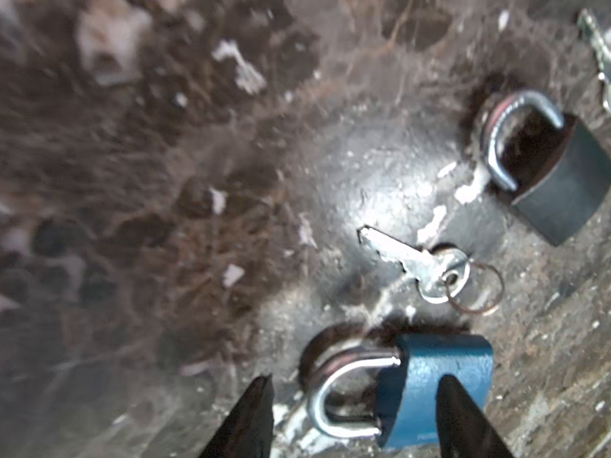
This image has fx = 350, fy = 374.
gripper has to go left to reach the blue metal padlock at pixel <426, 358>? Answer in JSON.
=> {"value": false}
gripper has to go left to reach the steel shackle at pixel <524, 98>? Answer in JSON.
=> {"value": false}
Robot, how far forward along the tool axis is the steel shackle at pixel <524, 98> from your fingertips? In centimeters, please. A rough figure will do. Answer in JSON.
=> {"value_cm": 4}
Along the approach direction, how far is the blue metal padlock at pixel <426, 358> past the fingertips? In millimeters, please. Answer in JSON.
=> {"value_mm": 17}
